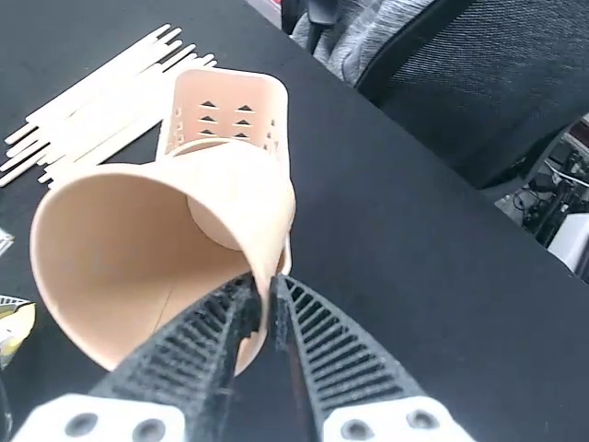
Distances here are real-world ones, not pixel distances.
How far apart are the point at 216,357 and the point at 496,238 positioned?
41.0 cm

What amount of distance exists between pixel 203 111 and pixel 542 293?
14.62 inches

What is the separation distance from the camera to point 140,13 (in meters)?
0.470

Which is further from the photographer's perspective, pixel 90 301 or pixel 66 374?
pixel 66 374

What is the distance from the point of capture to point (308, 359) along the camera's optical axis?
96 millimetres

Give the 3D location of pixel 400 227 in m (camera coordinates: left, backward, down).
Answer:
(-0.112, -0.420, 0.012)

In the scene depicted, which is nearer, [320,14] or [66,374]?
[66,374]

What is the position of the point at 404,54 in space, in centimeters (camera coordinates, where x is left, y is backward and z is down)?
(-14.7, -53.7, -20.6)

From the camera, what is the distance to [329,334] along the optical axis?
10.4 cm

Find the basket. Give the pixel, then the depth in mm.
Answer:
(225,110), 283 mm

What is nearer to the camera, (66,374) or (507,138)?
(66,374)

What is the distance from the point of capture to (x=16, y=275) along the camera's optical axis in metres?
0.349

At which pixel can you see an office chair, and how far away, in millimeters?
(479, 83), 534 millimeters

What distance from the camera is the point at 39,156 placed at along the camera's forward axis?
388mm

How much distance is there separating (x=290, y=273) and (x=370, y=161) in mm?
153

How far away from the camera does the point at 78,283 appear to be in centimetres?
15.6

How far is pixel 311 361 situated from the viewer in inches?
3.78

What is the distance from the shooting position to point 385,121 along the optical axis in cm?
46.9

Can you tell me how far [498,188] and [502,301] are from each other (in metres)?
0.428
